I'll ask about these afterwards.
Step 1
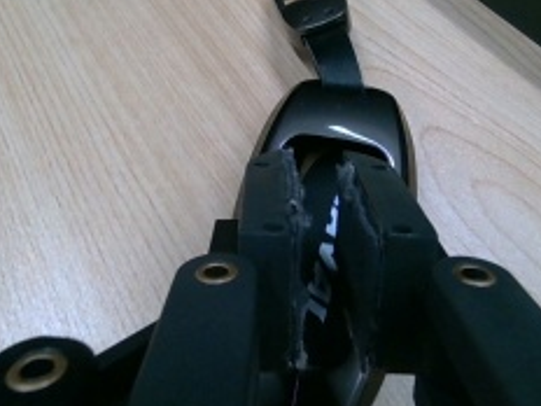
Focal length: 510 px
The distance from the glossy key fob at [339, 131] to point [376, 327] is 2.0 inches.
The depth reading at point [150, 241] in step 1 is 5.1 inches.
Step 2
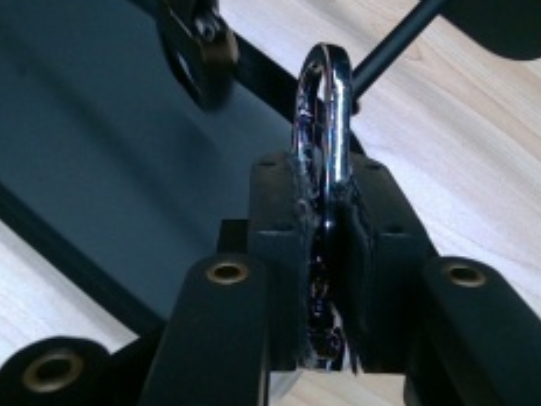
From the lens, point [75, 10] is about 11.9 inches away.
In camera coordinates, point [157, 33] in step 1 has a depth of 6.7 inches.
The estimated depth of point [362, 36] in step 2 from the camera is 12.4 inches.
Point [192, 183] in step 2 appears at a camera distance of 11.4 inches.
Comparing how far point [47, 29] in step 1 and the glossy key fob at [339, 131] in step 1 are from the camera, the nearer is the glossy key fob at [339, 131] in step 1.
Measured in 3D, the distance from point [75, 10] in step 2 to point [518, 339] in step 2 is 12.3 inches.
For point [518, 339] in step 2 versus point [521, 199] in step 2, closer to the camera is point [518, 339] in step 2.
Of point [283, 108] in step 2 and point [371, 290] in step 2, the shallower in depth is point [371, 290] in step 2.
